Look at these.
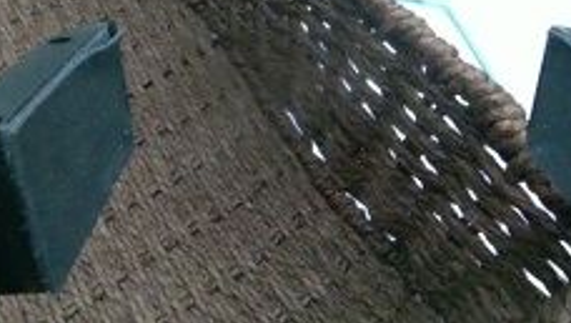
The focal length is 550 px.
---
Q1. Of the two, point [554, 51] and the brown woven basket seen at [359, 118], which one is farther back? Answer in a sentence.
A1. Between point [554, 51] and the brown woven basket seen at [359, 118], the object deeper in the scene is the brown woven basket seen at [359, 118].

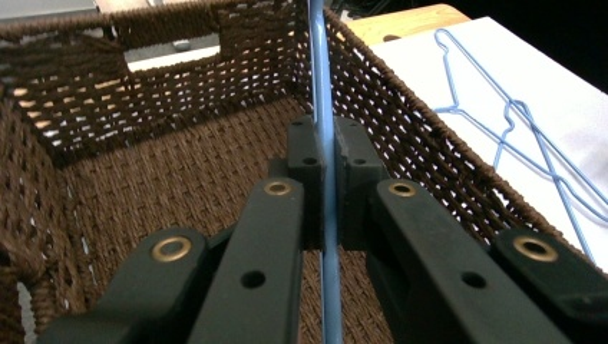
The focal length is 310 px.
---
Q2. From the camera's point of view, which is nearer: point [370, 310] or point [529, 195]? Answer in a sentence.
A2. Measured from the camera, the closer of point [370, 310] and point [529, 195] is point [370, 310].

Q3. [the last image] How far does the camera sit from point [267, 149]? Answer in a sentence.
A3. The depth of point [267, 149] is 12.7 in.

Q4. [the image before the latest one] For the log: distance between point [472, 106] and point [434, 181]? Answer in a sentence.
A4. The distance of point [472, 106] from point [434, 181] is about 1.6 in.

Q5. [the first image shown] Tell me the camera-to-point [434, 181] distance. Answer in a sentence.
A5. The camera sees point [434, 181] at a depth of 6.8 in.

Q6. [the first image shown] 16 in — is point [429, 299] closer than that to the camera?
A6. yes

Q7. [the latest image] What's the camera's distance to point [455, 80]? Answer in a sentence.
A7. In camera coordinates, point [455, 80] has a depth of 18.7 in.

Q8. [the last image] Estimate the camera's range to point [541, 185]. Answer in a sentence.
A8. From where the picture was taken, point [541, 185] is about 14.7 in away.

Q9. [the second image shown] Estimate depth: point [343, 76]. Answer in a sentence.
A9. The range from the camera to point [343, 76] is 11.3 in.

